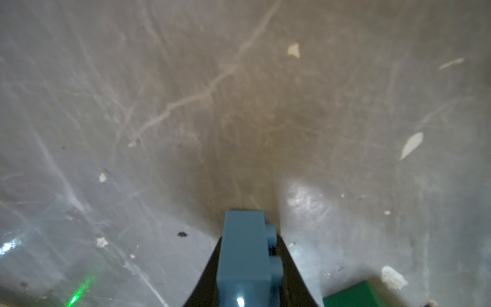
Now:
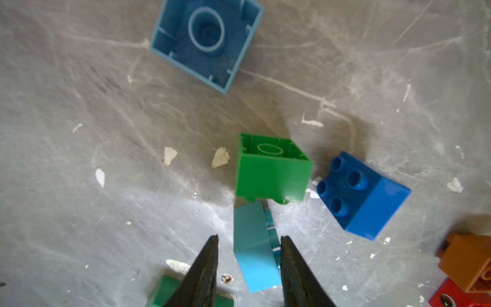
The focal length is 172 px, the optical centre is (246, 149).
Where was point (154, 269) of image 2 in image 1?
[361, 271]
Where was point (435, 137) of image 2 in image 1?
out of view
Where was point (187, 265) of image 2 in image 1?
[403, 278]
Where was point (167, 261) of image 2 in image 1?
[385, 267]
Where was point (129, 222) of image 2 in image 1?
[387, 213]
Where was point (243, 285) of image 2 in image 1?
out of view
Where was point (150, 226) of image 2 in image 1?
[407, 224]
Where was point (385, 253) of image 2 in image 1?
out of view
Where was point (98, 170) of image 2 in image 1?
[418, 136]
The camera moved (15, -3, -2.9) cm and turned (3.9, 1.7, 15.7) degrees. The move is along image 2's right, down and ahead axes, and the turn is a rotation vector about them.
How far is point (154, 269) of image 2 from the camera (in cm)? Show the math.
Same point in image 1: (361, 271)
Lens distortion: small, but non-square pixels can throw off triangulation
Depth by eye: about 12.7 cm
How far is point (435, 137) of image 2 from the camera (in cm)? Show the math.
Same point in image 1: out of view, so can't triangulate
Depth by eye: about 10.9 cm
